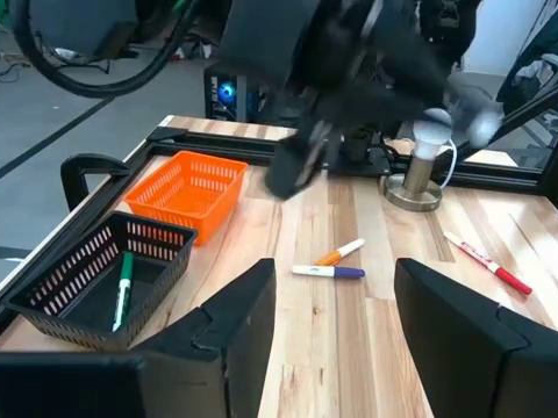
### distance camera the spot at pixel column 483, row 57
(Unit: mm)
about 3492 millimetres

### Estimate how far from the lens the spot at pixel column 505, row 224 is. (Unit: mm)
about 571 millimetres

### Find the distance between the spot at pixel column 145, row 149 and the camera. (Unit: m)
about 0.681 metres

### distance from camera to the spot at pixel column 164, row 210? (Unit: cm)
about 45.9 centimetres

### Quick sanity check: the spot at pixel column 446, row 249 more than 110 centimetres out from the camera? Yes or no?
no

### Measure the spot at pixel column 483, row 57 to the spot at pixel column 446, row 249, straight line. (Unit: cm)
about 376.6 centimetres

